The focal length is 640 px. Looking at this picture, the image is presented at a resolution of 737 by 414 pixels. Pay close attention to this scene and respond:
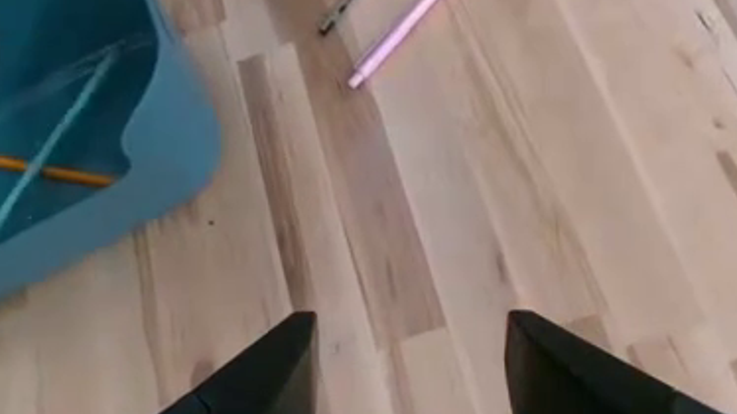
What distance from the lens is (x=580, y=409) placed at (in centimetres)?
7.7

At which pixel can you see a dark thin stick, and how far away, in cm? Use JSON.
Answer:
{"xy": [347, 0], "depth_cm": 46.9}

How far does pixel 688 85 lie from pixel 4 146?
0.485m

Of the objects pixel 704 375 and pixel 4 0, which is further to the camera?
pixel 4 0

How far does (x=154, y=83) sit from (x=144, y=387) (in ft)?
0.632

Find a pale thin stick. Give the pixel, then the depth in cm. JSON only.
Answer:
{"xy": [420, 8], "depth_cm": 45.2}

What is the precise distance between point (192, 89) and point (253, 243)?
0.104 meters

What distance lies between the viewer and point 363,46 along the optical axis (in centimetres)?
45.6

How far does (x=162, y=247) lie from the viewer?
431mm

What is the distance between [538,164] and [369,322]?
0.142 metres

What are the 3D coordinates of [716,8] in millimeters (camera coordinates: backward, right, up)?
(-412, 221, 126)

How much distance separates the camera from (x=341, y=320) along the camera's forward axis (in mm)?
389

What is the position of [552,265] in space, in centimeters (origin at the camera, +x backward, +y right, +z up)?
(-37.6, 10.8, -3.4)

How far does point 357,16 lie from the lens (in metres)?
0.466

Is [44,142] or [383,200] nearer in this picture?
[383,200]

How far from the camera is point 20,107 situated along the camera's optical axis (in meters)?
0.494

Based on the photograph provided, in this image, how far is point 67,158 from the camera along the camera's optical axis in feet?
1.545

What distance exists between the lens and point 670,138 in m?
0.388

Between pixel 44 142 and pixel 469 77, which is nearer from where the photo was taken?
pixel 469 77
